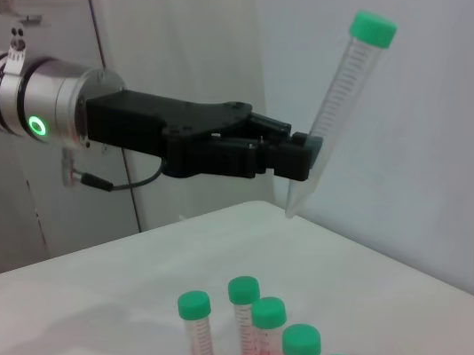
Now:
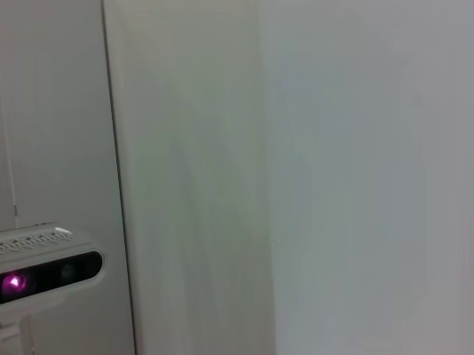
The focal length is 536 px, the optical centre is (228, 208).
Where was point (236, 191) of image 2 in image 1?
[220, 22]
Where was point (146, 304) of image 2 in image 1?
[139, 159]
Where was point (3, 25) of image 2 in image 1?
out of view
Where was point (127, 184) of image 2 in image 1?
[105, 36]
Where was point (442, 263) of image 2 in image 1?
[421, 25]
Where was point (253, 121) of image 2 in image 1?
out of view
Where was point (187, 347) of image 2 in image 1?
[184, 190]
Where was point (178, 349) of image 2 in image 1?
[176, 194]
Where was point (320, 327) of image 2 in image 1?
[310, 121]
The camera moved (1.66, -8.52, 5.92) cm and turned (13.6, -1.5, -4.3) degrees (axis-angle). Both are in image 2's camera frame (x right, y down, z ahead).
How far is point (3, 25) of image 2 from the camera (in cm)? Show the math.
In image 1: out of view, so can't triangulate
Depth by eye ≈ 192.8 cm
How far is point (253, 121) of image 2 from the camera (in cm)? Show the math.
In image 1: out of view, so can't triangulate
Depth by eye ≈ 114.4 cm
